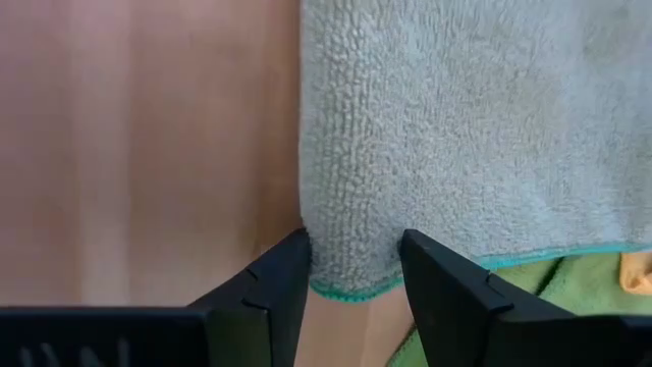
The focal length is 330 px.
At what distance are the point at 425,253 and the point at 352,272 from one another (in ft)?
0.099

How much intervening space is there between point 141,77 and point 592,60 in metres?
0.166

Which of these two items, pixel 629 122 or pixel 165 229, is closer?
pixel 165 229

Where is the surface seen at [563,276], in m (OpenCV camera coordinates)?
(0.118, 0.045, 0.163)

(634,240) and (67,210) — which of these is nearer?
(67,210)

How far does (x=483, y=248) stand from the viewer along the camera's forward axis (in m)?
0.130

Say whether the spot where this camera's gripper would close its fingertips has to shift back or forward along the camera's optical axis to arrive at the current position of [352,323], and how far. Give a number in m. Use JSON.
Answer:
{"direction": "forward", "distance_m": 0.024}

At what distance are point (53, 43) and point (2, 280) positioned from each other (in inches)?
2.39

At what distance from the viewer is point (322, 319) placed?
12.7 centimetres

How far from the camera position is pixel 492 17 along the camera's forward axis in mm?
115

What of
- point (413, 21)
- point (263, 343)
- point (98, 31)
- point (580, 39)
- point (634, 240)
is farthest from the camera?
point (634, 240)

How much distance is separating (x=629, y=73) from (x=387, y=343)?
0.513 feet

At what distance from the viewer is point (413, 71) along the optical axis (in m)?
0.108

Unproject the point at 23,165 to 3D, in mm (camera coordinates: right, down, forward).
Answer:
(-74, -5, 79)

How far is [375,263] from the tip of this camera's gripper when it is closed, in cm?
0.8

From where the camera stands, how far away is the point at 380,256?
4.35 inches

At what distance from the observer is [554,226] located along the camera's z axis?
0.143 metres

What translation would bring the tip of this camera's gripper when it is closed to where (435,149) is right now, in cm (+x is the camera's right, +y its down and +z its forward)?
(2.7, -3.2, 0.7)

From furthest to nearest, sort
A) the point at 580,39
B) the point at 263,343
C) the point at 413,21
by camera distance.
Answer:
the point at 580,39
the point at 413,21
the point at 263,343

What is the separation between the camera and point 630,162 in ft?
0.496

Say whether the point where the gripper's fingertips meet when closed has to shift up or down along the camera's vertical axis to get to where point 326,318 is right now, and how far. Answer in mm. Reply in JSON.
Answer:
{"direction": "down", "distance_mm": 32}

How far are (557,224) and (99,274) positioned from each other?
173mm

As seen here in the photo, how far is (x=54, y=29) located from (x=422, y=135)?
0.341ft

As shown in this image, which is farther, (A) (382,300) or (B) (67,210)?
(A) (382,300)

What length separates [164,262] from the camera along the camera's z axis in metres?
0.098

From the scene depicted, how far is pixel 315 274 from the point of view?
0.346 ft

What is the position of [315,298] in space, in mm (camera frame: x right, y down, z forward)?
(-5, 42, 124)
